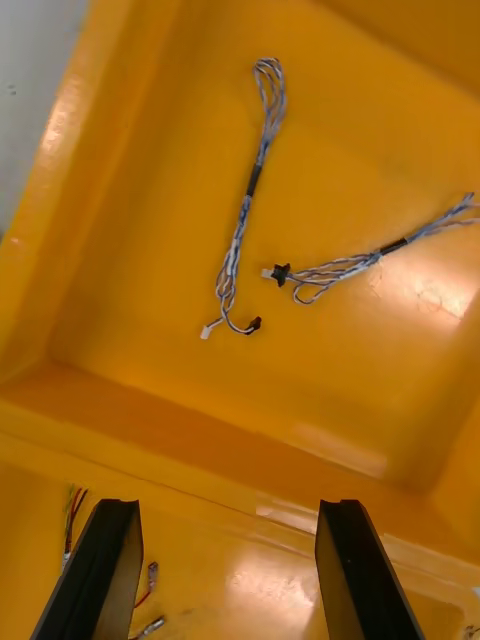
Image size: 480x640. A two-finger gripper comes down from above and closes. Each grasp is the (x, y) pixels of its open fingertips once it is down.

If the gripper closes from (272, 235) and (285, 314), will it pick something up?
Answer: Yes

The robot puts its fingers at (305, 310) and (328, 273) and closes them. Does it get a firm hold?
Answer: No

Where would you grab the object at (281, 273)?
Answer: [[275, 248], [285, 301]]

